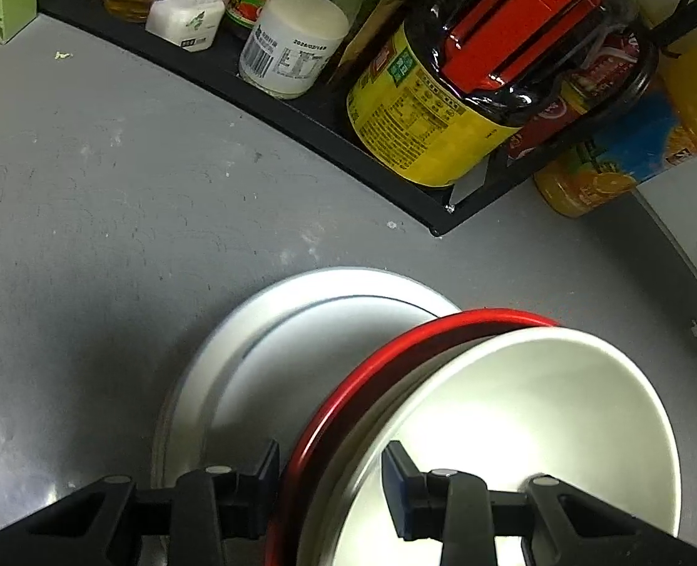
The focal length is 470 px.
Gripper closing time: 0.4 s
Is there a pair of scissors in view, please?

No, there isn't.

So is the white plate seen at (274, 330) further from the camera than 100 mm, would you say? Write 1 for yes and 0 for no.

1

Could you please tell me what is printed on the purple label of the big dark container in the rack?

The label on that container is actually yellow, not purple, and has small dark print.

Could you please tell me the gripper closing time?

0.4 s

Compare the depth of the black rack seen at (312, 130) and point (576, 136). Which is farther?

The black rack seen at (312, 130).

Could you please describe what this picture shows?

A black gripper is over a stack of bowls and a pale plate on a grey counter, with a black rack of bottles and jars behind them.

